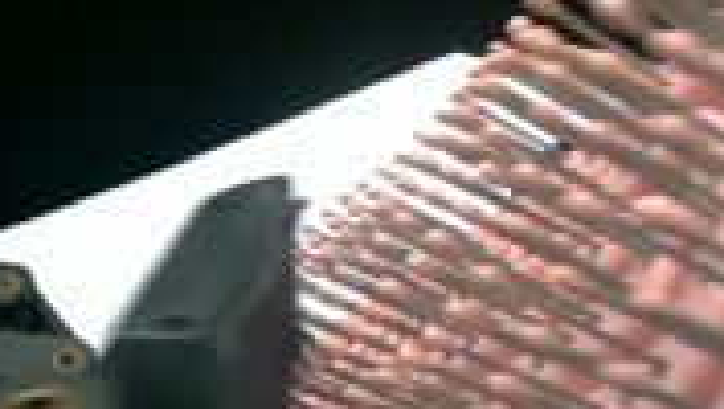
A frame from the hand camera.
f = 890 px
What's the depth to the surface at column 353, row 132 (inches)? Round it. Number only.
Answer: 22
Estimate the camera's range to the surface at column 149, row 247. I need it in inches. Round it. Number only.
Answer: 18
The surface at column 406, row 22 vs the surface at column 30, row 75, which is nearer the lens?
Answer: surface at column 30, row 75
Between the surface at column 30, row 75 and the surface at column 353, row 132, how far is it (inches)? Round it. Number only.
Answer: 29
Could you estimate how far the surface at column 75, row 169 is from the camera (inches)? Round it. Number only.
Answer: 48
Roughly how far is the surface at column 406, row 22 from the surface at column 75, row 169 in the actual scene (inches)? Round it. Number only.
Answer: 22
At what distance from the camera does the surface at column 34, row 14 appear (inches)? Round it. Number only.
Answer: 44
